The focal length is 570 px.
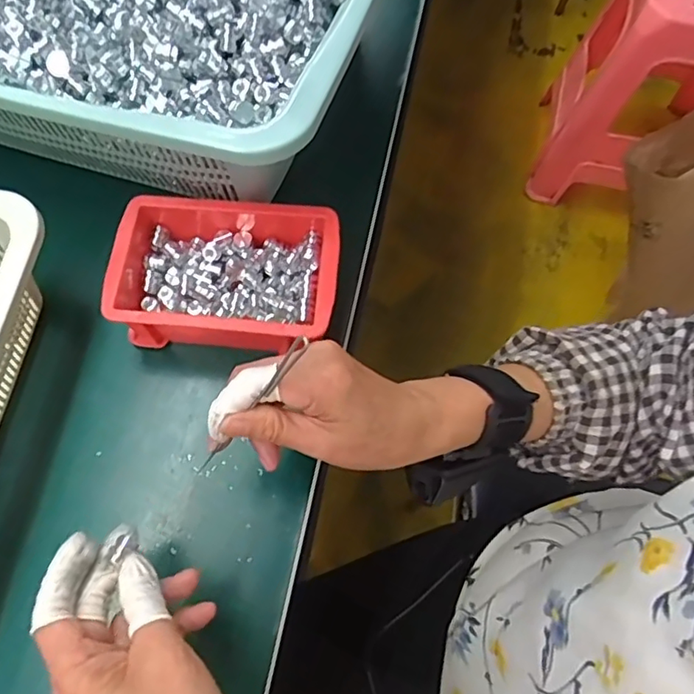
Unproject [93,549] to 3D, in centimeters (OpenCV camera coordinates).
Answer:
(-12.9, 10.2, 27.3)

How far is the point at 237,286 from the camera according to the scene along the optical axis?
402 mm

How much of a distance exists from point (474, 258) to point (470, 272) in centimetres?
3.9

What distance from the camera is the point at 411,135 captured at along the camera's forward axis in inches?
61.77

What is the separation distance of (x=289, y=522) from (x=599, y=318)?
3.941 ft

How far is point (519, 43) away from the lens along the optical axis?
1729 millimetres

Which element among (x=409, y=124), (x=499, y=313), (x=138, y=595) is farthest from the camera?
(x=409, y=124)

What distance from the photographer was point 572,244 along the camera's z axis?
1426 millimetres

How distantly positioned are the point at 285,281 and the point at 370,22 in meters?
0.31

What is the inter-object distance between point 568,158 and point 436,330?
0.50m

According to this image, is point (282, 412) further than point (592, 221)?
No

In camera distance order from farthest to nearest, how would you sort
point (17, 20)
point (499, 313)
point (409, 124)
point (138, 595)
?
point (409, 124) > point (499, 313) > point (17, 20) > point (138, 595)

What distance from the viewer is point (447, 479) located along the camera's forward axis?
14.17 inches

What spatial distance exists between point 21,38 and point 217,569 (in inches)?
14.43

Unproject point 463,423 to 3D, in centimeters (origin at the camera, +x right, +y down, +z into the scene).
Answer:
(6.4, 4.4, 33.2)

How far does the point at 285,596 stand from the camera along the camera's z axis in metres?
0.35

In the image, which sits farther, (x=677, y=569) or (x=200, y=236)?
(x=200, y=236)

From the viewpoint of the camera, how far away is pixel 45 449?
0.39m

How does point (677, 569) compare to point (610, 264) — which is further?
point (610, 264)

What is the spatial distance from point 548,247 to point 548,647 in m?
1.23

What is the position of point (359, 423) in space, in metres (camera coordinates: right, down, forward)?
(0.005, 0.038, 0.284)

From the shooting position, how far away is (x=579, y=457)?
1.220 feet

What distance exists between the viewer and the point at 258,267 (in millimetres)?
400
